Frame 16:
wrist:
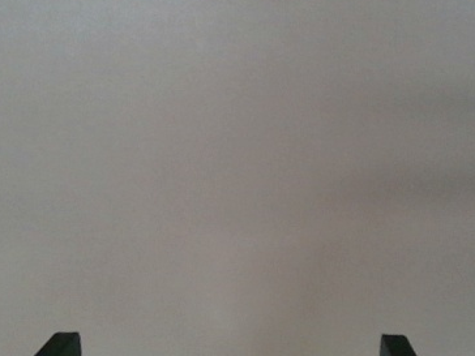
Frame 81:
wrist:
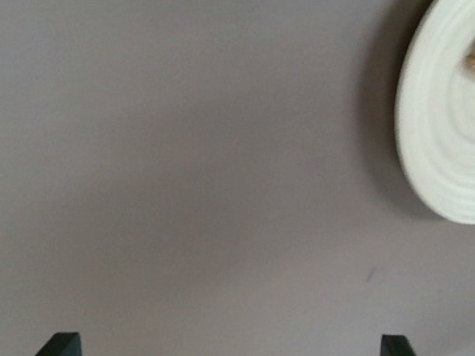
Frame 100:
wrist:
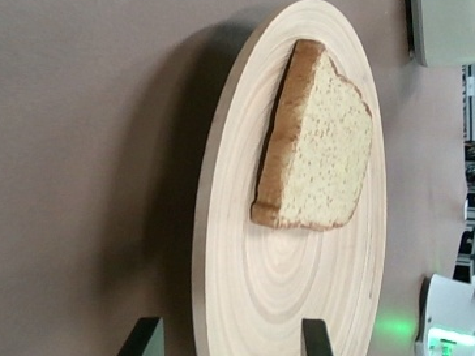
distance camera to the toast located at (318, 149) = 13.2 inches
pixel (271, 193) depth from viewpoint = 11.9 inches
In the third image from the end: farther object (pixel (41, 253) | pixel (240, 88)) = Pixel (41, 253)
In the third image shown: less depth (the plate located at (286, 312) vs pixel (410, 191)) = The plate located at (286, 312)
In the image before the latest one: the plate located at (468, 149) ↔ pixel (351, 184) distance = 5.7 inches
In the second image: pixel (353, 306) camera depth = 23.1 inches
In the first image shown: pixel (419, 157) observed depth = 24.0 inches
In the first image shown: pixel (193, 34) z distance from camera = 23.5 inches
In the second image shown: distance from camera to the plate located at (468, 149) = 21.6 inches
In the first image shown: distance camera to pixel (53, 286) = 28.0 inches
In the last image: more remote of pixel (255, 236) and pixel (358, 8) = Pixel (358, 8)
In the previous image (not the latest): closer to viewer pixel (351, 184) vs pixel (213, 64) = Pixel (213, 64)
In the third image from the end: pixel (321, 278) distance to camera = 26.3 inches
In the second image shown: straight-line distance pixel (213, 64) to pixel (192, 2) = 2.1 inches
